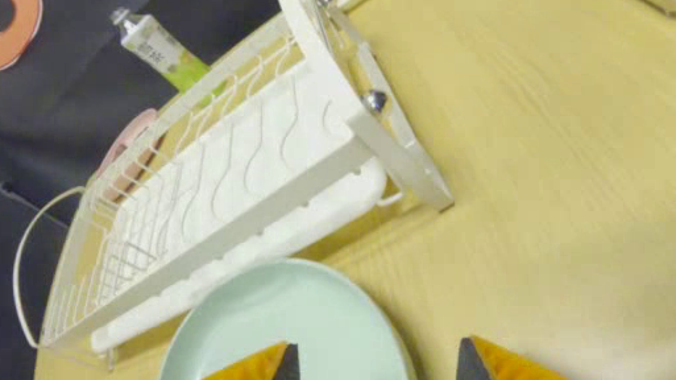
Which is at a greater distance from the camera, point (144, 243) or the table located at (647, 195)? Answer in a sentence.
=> In this photo, of point (144, 243) and the table located at (647, 195), the more distant one is point (144, 243).
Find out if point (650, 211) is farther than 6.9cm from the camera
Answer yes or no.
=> yes
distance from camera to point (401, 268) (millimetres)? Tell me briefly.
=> Looking through the camera, point (401, 268) is about 202mm away.
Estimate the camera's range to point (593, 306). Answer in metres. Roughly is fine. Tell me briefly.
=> Looking through the camera, point (593, 306) is about 0.13m away.
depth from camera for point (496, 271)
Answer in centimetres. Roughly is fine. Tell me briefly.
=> The distance from the camera to point (496, 271) is 17cm.
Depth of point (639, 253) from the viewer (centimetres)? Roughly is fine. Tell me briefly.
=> Point (639, 253) sits 13cm from the camera.
